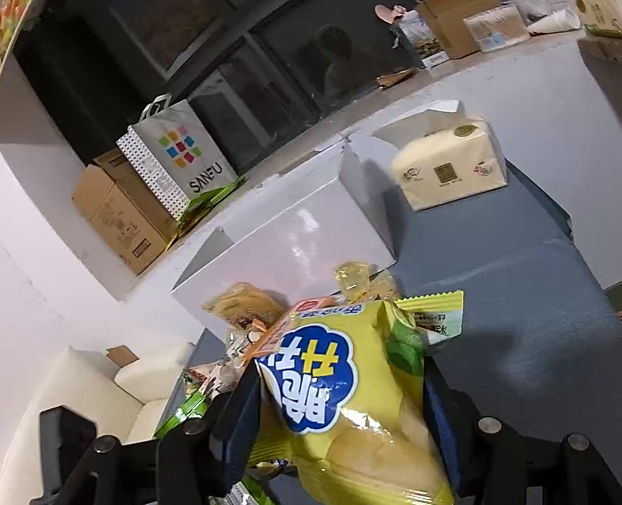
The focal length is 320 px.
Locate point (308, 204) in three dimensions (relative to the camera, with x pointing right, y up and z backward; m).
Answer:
(-0.002, 0.050, -0.327)

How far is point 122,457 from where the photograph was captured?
6.1cm

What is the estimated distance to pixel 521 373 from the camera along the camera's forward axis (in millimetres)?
163

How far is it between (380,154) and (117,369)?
4.931ft

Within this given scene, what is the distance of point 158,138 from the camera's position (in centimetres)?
93.2

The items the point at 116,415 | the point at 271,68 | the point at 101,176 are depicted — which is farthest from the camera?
the point at 116,415

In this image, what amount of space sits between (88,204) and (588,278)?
1.23 metres

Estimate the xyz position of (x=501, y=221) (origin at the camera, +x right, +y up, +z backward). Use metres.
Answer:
(0.198, 0.037, -0.289)

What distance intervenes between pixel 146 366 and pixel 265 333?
0.96 metres

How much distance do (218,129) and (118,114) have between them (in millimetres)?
560

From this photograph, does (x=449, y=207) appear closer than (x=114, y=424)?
Yes

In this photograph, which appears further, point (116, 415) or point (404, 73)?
point (116, 415)

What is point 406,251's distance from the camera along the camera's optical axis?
1.172 feet

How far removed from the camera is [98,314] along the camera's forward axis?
1040mm

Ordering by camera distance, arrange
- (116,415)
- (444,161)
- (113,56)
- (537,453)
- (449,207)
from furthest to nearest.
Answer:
(113,56)
(116,415)
(449,207)
(444,161)
(537,453)

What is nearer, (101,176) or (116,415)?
(101,176)

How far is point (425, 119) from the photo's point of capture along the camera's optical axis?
1.114 ft

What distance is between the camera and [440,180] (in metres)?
0.36

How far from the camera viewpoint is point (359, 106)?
718mm

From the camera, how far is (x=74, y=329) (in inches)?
46.86

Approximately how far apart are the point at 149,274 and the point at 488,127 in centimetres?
87.5

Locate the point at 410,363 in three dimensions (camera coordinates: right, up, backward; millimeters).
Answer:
(32, -35, -93)

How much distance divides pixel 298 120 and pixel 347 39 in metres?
0.34
